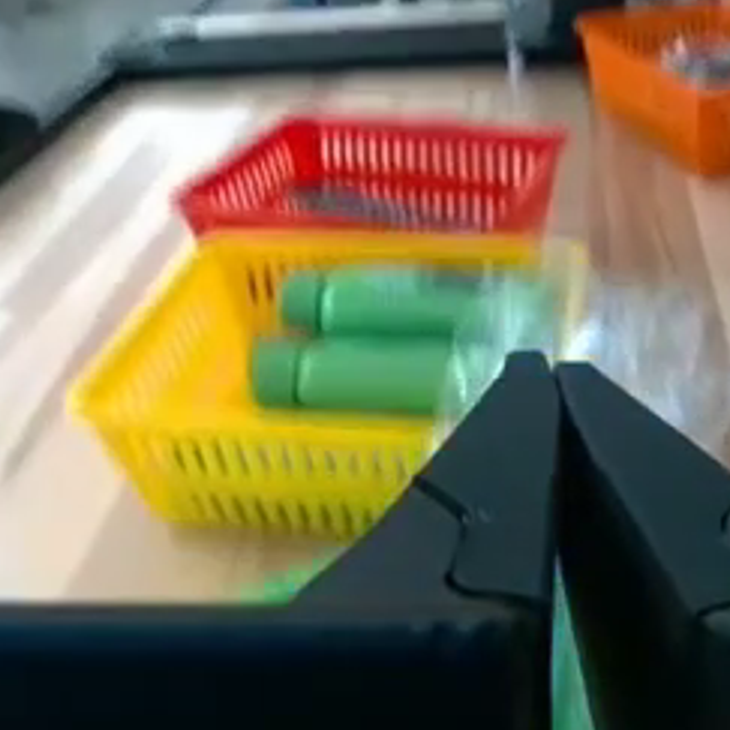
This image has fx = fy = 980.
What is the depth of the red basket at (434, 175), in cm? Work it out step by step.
Physical size ≈ 18.7 cm
Edge pixels: (202, 175), (554, 175)
Apparent size = 554 − 202 = 352 px
Depth = focal length × physical size ÷ apparent size = 980 × 18.7 ÷ 352 = 52.1 cm
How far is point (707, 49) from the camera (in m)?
0.718
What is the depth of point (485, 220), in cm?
55.3
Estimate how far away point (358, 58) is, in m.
0.897
